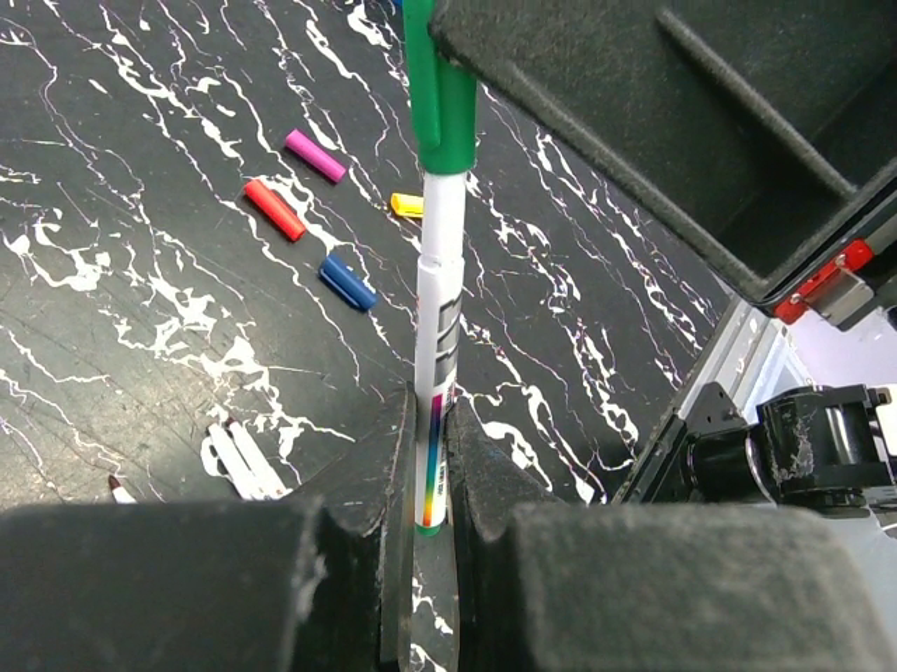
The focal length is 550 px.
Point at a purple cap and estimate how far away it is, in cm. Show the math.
Pixel: (300, 143)
Edge pixels: (289, 136), (343, 176)
Size in pixels = sqrt((343 - 289)**2 + (176 - 136)**2) = 67 px
Real size ~ 4.2 cm
Distance from the camera = focal length * real size / size in pixels = 550 * 4.2 / 67 = 34.5 cm
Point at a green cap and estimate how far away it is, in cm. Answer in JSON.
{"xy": [443, 90], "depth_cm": 9.1}
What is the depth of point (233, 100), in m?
0.35
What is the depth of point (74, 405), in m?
0.25
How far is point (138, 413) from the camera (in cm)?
26.0
